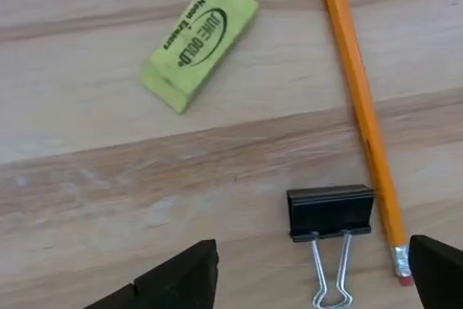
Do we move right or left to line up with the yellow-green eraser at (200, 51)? Left.
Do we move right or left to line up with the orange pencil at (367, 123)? Right.
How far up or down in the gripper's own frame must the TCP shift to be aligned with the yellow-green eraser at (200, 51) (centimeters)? Up: 6.0 cm.
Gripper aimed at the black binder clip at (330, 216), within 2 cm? Yes.
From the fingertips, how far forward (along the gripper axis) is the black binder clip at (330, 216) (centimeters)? 2.0 cm.
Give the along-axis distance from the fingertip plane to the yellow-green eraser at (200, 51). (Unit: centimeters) 3.3 cm.
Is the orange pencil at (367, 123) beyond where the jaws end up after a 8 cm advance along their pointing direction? No.
